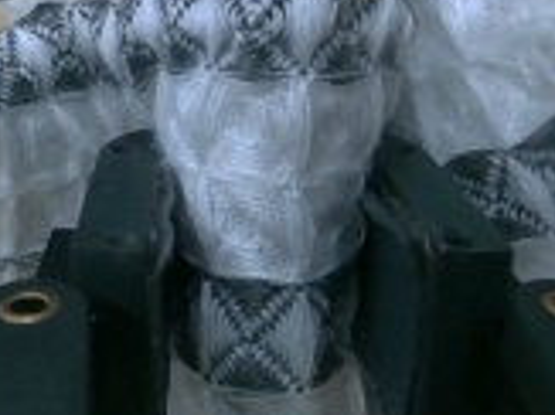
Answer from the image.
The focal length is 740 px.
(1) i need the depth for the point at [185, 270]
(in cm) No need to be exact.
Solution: 8 cm
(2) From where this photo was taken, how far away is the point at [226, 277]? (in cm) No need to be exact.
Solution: 8 cm
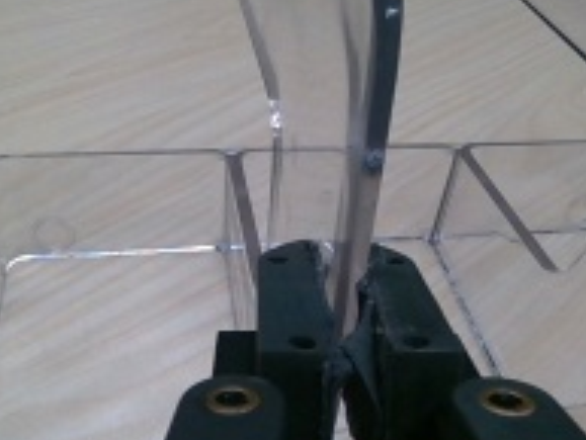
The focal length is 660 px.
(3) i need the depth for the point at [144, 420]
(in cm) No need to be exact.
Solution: 18 cm
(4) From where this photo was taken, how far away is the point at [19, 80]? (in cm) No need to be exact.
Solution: 32 cm
